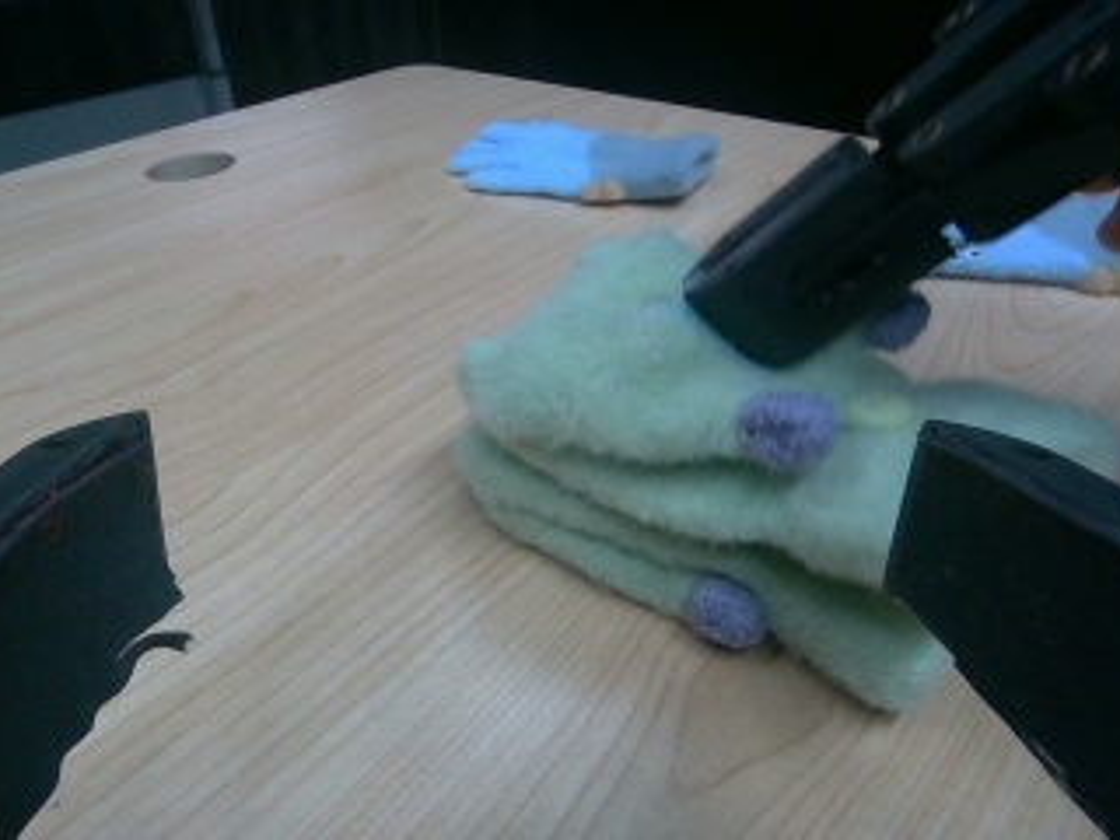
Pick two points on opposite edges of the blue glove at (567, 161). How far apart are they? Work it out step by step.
True span: about 12.6 cm
Opposite edges: (457, 154), (708, 172)
Span in the image = sqrt((708 - 457)^2 + (172 - 154)^2) = 252 px
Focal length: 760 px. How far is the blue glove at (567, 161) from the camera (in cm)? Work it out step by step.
Distance = focal length * true span / span in the image = 760 * 12.6 / 252 = 38.0 cm
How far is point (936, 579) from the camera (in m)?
0.08
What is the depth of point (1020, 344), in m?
0.23
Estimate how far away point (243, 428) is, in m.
0.22
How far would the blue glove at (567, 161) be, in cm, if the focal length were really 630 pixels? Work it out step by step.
Distance = focal length * true span / span in the image = 630 * 12.6 / 252 = 31.5 cm
